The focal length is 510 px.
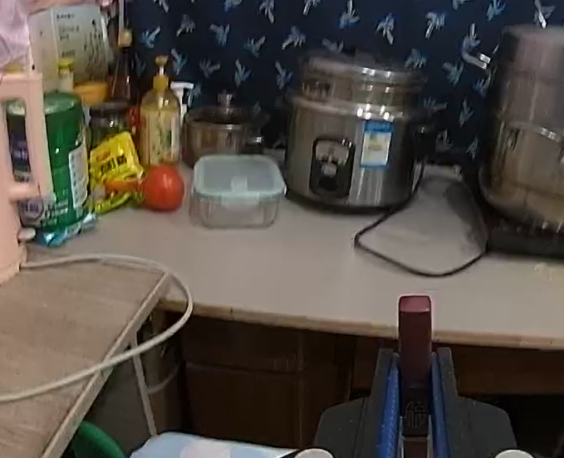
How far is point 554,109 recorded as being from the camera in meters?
0.674

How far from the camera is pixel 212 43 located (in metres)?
1.119

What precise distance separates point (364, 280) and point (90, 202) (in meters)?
0.499

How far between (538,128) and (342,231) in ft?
1.166

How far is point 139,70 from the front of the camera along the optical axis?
116.3 centimetres

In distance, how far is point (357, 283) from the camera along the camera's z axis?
689 mm

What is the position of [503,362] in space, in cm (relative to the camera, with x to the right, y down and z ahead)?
(32.8, 20.5, 70.2)

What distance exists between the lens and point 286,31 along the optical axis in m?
1.065

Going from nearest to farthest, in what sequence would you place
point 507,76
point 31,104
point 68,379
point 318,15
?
point 68,379 → point 31,104 → point 507,76 → point 318,15

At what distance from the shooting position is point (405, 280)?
69.5 centimetres

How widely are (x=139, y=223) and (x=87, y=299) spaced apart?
0.275 meters

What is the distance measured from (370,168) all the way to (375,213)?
9.8cm

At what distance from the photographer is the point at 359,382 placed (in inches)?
30.41

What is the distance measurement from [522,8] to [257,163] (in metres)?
0.642

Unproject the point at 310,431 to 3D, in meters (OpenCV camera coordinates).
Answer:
(0.037, 0.359, 0.862)

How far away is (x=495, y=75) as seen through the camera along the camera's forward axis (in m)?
0.770

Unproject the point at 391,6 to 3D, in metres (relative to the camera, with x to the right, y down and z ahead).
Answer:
(0.211, -0.470, 0.985)

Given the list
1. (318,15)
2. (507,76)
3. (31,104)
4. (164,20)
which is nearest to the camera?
(31,104)

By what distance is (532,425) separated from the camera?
0.927 meters

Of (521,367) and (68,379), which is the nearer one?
(68,379)

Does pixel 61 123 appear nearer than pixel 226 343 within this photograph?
Yes

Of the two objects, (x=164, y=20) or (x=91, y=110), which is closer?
(x=91, y=110)

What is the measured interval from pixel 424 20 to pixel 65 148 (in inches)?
29.38
